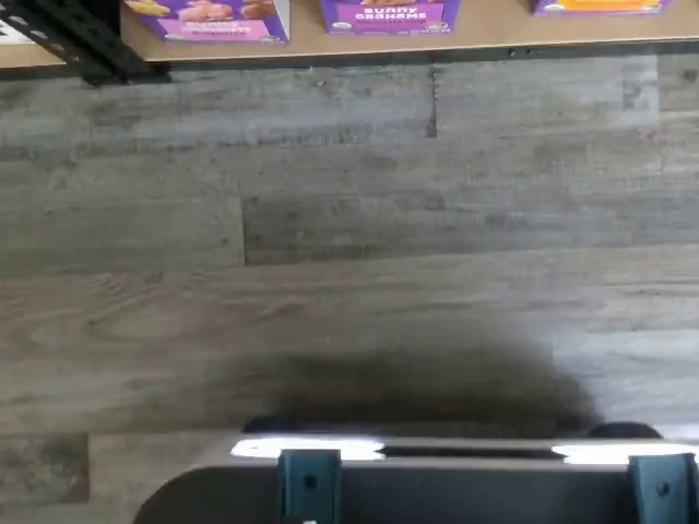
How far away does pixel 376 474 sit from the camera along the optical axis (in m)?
0.465

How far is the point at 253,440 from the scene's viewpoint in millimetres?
533

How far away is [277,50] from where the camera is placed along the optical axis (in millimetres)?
737

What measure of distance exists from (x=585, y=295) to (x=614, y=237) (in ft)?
0.250

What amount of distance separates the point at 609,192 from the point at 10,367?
75.9 centimetres

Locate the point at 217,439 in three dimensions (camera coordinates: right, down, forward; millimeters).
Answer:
(-172, 201, 804)

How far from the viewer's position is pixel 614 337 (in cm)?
78.3

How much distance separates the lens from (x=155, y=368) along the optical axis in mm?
809

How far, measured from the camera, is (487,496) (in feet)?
1.510

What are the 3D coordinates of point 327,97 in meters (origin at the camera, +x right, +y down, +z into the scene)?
(-0.039, -0.215, 0.804)

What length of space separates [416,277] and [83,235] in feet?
1.355

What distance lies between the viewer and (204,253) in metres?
0.809

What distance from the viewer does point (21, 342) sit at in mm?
817

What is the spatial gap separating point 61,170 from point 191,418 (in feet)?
1.132

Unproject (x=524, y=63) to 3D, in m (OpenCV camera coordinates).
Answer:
(0.199, -0.252, 0.794)

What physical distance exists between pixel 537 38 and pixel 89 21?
461 millimetres

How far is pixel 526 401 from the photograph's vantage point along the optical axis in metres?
0.786

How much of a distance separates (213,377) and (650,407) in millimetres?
522
